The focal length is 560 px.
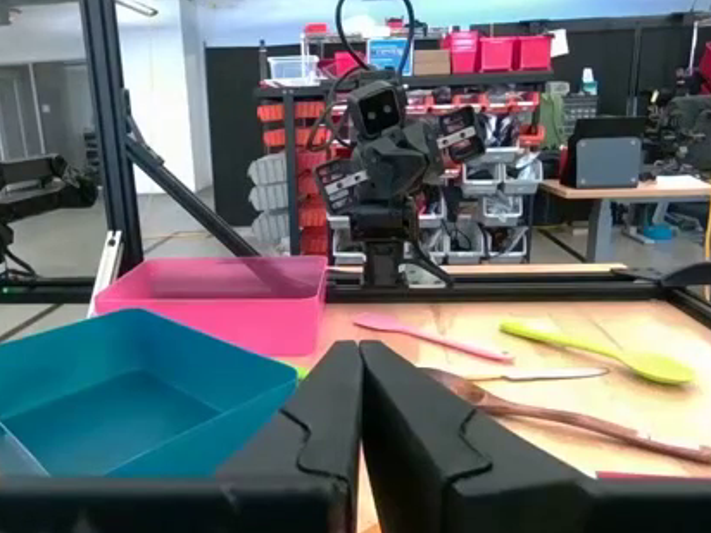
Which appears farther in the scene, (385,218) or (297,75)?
(297,75)

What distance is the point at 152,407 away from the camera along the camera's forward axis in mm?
491

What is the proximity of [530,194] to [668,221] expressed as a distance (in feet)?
5.811

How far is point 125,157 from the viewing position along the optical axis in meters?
0.723

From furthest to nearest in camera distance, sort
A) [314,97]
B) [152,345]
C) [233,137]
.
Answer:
[233,137], [314,97], [152,345]

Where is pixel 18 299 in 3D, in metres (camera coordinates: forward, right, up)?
(0.775, -0.496, -0.048)

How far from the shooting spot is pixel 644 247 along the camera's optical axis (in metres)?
3.635

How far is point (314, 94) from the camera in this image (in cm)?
239.5

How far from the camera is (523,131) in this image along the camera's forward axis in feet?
7.641

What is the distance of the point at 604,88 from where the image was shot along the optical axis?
15.662ft

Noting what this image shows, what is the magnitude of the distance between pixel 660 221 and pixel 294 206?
230.8cm

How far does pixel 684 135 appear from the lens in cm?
283.1

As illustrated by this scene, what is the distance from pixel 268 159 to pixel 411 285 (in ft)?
6.915

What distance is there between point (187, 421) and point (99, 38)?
502 mm

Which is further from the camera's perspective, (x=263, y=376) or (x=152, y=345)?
(x=152, y=345)

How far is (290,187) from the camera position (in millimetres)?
2662

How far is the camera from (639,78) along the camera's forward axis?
15.585 ft

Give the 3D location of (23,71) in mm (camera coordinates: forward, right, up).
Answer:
(4789, -3018, 1775)

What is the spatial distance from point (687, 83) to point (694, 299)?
15.261ft

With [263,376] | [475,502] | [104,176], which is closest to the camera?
[475,502]

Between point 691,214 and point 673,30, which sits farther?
point 673,30

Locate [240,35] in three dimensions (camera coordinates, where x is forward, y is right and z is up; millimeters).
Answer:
(4837, -1016, 2033)

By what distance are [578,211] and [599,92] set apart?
249.0cm
